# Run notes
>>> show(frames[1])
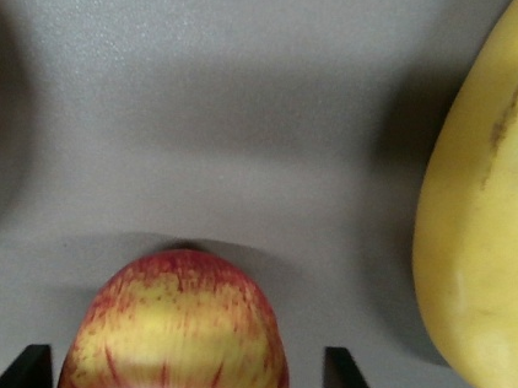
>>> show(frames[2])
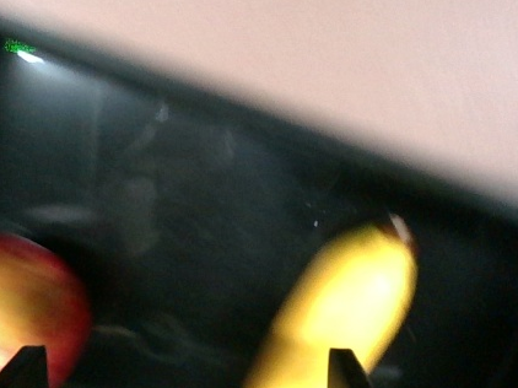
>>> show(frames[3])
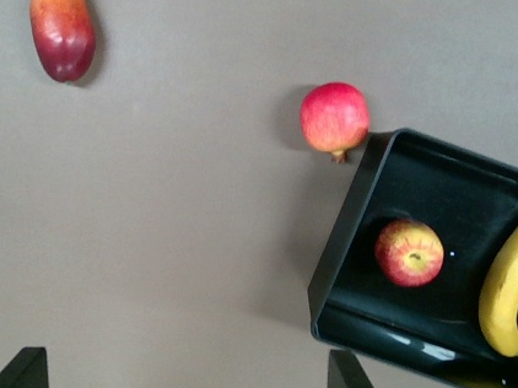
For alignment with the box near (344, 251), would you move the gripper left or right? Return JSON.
{"value": "right"}
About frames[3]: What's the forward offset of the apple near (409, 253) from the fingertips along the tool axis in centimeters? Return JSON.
{"value_cm": 36.2}
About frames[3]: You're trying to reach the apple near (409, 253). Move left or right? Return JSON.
{"value": "right"}
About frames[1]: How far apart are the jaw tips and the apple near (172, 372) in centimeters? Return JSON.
{"value_cm": 4.2}
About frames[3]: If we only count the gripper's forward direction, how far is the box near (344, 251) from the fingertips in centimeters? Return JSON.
{"value_cm": 33.3}
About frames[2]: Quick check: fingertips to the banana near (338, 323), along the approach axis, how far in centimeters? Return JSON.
{"value_cm": 1.9}
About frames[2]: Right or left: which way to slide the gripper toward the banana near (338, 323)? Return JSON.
{"value": "right"}
